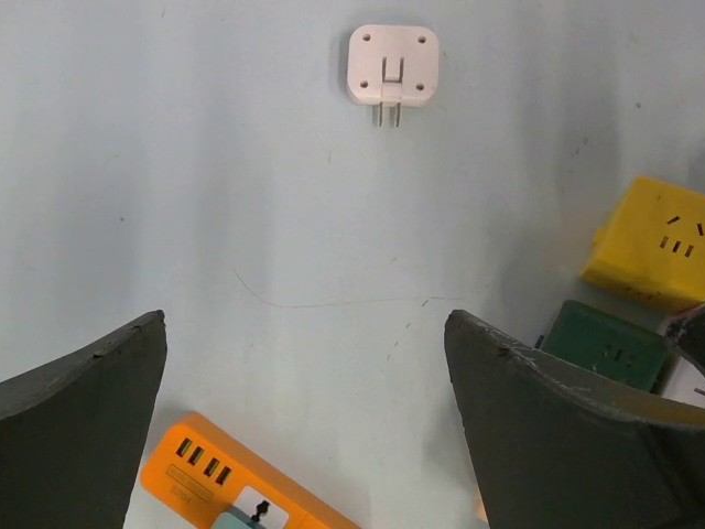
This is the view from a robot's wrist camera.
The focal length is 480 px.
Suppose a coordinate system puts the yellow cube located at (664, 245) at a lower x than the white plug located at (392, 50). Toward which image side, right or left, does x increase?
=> left
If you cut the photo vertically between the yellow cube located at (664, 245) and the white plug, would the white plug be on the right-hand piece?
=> no
